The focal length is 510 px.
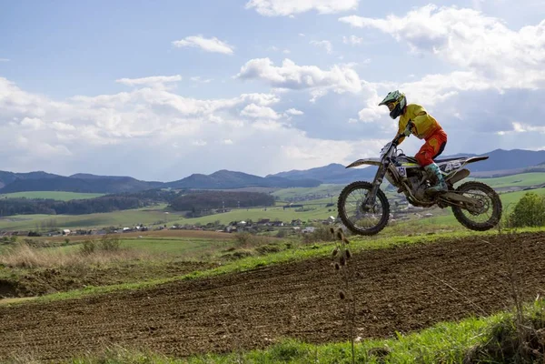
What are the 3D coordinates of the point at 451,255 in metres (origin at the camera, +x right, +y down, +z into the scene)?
(4.21, 1.72, 12.09)

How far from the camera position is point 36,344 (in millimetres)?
9867

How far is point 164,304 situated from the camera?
485 inches

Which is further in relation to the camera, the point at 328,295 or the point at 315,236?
the point at 315,236

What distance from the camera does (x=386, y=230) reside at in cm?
2253

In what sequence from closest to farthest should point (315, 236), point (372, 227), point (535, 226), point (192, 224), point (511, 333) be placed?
point (511, 333)
point (372, 227)
point (535, 226)
point (315, 236)
point (192, 224)

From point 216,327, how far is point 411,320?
358 centimetres

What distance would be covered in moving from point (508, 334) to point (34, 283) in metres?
16.5

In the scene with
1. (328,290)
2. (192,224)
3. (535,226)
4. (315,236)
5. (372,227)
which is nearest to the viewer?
(372,227)

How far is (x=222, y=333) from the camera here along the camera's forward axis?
880 centimetres

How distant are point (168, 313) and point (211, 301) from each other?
1015 millimetres

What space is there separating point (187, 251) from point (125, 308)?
20038 mm

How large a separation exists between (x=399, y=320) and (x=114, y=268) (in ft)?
48.7

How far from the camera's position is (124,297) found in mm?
14086

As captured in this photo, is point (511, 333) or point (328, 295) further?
point (328, 295)

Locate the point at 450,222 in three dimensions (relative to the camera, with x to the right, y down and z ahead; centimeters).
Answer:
(938, 213, 2719)

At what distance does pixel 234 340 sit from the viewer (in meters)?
7.66

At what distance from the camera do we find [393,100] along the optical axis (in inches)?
327

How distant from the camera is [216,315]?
10289 millimetres

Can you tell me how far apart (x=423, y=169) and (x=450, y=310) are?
2510 mm

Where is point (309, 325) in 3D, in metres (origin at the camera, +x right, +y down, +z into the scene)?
(0.60, 2.33, 8.38)

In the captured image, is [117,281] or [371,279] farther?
[117,281]

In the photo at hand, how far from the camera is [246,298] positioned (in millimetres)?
11414
